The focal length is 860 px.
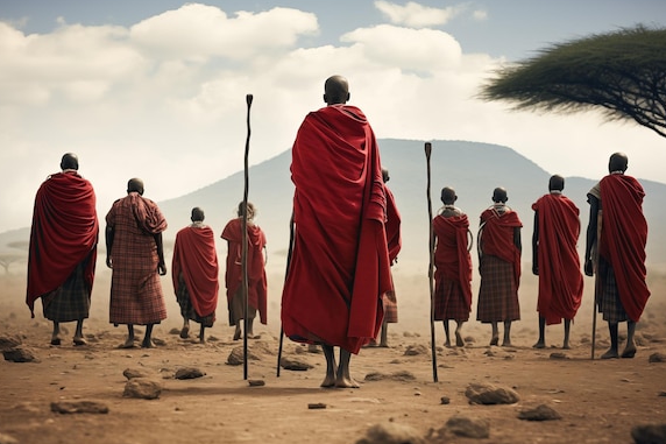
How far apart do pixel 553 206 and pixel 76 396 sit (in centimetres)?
739

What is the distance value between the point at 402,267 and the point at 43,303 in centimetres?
5884

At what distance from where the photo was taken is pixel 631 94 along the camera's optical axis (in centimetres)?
2328

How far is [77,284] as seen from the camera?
11.1m

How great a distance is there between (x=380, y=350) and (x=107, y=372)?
4.26 m

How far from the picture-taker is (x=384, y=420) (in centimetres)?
519

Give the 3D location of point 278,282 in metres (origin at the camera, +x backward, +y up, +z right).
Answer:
(-51.07, -3.59, -3.21)

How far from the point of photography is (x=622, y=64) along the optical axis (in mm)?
22027

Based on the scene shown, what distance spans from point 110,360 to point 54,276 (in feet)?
7.70

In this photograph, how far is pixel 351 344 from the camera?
6.70 m

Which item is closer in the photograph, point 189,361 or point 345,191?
point 345,191

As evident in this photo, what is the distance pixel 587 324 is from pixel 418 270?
145 feet

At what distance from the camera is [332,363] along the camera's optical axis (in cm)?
690

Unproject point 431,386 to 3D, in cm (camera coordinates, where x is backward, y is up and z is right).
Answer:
(-709, -135, 81)

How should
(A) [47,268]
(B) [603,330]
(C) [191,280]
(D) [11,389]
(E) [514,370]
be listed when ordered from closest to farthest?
1. (D) [11,389]
2. (E) [514,370]
3. (A) [47,268]
4. (C) [191,280]
5. (B) [603,330]

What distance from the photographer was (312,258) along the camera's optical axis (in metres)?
6.80

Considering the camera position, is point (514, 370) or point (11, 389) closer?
point (11, 389)

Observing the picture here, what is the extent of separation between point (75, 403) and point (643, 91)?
20702mm

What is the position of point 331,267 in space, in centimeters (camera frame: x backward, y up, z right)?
(-672, -35, -1)

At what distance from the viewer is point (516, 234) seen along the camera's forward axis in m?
12.4

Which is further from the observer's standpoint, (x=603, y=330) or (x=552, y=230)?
(x=603, y=330)

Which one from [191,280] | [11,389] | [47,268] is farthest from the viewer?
[191,280]

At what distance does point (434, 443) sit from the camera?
4.45 metres
